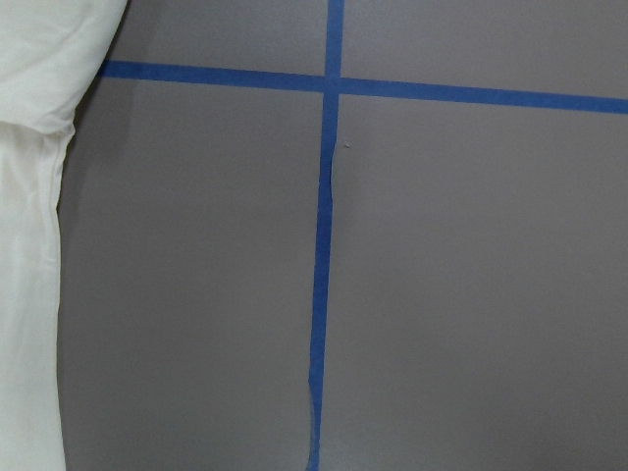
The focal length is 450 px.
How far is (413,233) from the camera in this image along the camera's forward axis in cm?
30.0

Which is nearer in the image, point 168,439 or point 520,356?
point 168,439

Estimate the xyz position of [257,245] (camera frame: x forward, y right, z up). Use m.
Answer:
(0.289, -0.037, -0.007)

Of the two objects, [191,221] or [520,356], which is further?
[520,356]

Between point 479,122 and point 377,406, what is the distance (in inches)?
7.94

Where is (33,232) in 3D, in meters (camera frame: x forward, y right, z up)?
(0.271, -0.168, 0.001)

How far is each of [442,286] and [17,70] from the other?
0.951 feet

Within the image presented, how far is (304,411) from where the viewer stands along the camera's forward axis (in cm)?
30.0

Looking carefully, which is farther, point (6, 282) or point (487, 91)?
point (487, 91)

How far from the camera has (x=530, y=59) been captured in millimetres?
301

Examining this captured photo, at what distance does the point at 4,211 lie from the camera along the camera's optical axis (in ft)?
0.88

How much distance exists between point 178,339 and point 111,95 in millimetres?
155

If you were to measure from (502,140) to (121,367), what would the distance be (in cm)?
28.8

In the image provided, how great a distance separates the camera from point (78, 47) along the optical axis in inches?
10.22

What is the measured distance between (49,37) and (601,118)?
0.35 metres

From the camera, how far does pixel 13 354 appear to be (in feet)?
0.90

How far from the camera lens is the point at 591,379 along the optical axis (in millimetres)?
321

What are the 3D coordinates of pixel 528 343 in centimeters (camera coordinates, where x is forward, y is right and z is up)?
(31.4, 14.8, -7.6)

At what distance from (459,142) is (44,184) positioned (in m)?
0.26

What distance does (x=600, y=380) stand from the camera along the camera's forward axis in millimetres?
322

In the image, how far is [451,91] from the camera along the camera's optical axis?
0.974 ft
